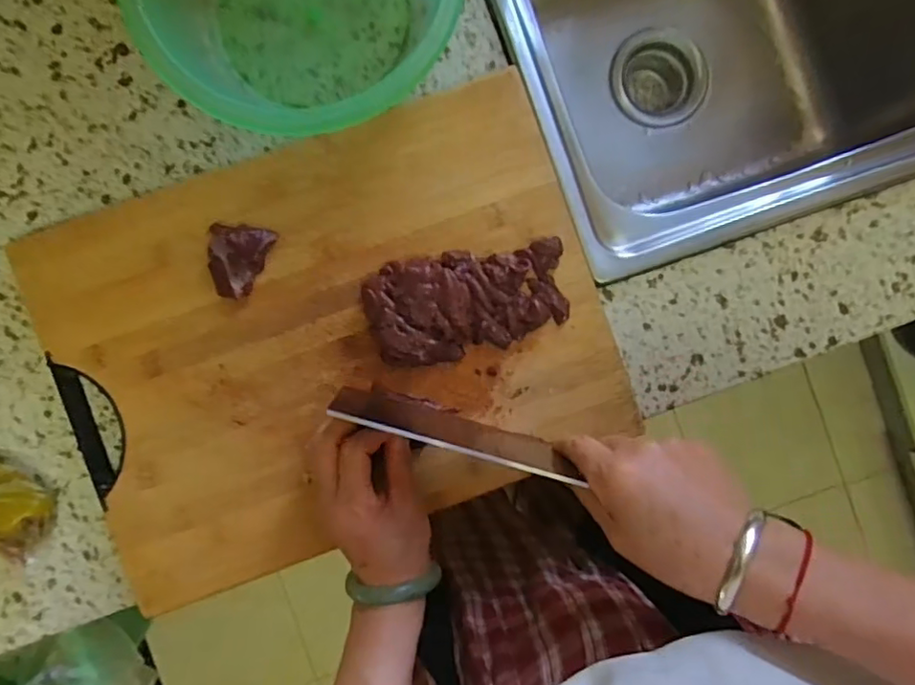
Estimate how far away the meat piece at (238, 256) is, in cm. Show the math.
Endpoints: (240, 224), (240, 299)
Real span ≈ 5.4 cm
Span in pixels = 299 - 224 = 75 px
Focal length ≈ 600 px
Distance from the camera = focal length × real span / span in pixels = 600 × 5.4 / 75 = 43.2 cm
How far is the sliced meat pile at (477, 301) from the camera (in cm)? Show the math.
Endpoints: (366, 320), (559, 288)
Real span ≈ 14.2 cm
Span in pixels = √((559 - 366)² + (320 - 288)²) = 196 px
Distance from the camera = focal length × real span / span in pixels = 600 × 14.2 / 196 = 43.5 cm
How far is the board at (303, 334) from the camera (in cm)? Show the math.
Endpoints: (51, 359), (555, 171)
Real span ≈ 39.4 cm
Span in pixels = √((555 - 51)² + (359 - 171)²) = 538 px
Distance from the camera = focal length × real span / span in pixels = 600 × 39.4 / 538 = 43.9 cm
